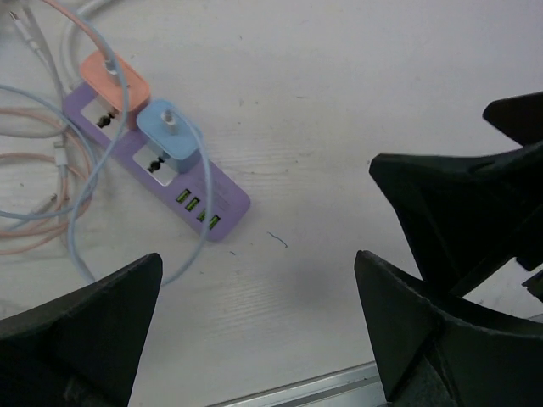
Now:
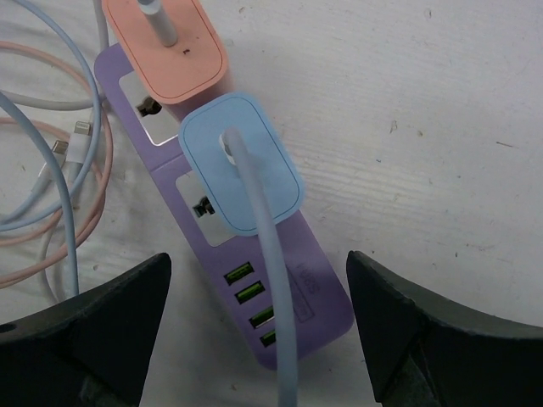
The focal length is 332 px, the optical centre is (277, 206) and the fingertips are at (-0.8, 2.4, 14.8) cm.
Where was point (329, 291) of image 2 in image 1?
[233, 190]
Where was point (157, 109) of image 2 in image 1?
[108, 122]
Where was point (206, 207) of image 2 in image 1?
[153, 168]
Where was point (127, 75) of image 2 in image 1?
[85, 107]
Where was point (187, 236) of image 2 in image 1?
[147, 187]
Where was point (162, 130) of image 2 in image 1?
[115, 133]
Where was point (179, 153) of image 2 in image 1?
[130, 142]
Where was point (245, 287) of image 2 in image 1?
[189, 202]
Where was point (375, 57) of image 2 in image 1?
[219, 67]
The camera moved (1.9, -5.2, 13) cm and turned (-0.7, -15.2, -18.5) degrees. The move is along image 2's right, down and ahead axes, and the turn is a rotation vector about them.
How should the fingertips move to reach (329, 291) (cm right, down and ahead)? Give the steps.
Match in image 1: (233, 190)
Lens distortion: small
Without the rotation = (233, 190) rotated by (0.7, 15.2, 18.5) degrees = (328, 187)
Disparity in y = 187 - 291 = -104 px
Pixels from centre = 187 - 206 = -19 px
Depth = (focal length × move down - pixels from centre × move ahead) / disparity = (332 × (-5.2) - (-19) × 13) / (-104) = (-1726.4 - (-247)) / (-104) = -1479.4 / (-104) = 14.2 cm
Right of the camera = (x - centre x) × depth / focal length = (329 - 277) × 14.2 / 332 = 2.2 cm
Down from the camera = (y - centre y) × depth / focal length = (291 - 206) × 14.2 / 332 = 3.6 cm
From the fingertips = (right, down, depth) - fingertips = (2.2, 3.6, 14.2) - (-0.8, 2.4, 14.8) = (3.0, 1.2, -0.6) cm
Between the fingers? maybe
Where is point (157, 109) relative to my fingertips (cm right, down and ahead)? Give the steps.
Match in image 1: (108, 122)
Lens distortion: small
Without the rotation = (108, 122) rotated by (0.7, 15.2, 18.5) degrees = (238, 92)
Disparity in x = 238 - 157 = 81 px
Pixels from centre = 238 - 277 = -39 px
Depth = (focal length × move right - pixels from centre × move ahead) / disparity = (332 × 1.9 - (-39) × 13) / 81 = (630.8 - (-507)) / 81 = 1137.8 / 81 = 14.0 cm
Right of the camera = (x - centre x) × depth / focal length = (157 - 277) × 14.0 / 332 = -5.1 cm
Down from the camera = (y - centre y) × depth / focal length = (109 - 206) × 14.0 / 332 = -4.1 cm
From the fingertips = (right, down, depth) - fingertips = (-5.1, -4.1, 14.0) - (-0.8, 2.4, 14.8) = (-4.3, -6.5, -0.8) cm
Between the fingers? no
